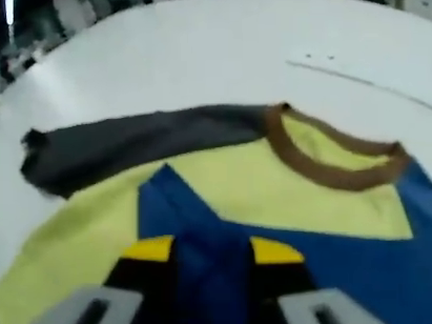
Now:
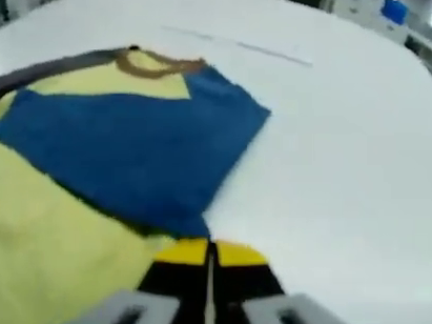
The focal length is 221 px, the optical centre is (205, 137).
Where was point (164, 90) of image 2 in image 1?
[380, 224]
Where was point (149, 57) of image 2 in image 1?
[327, 137]
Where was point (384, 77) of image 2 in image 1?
out of view
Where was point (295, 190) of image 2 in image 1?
out of view
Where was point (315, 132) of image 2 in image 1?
out of view
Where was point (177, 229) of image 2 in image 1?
out of view
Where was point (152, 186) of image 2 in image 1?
out of view
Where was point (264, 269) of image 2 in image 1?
on the gripper
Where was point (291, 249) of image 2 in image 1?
out of view
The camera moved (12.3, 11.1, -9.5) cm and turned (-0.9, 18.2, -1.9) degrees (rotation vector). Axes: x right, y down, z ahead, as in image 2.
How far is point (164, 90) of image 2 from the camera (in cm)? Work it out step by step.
In image 1: (380, 224)
Lens distortion: too large to triangulate
Depth by eye ≈ 23.4 cm
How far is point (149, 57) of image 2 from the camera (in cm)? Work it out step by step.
In image 1: (327, 137)
Lens distortion: too large to triangulate
Depth by eye ≈ 28.6 cm
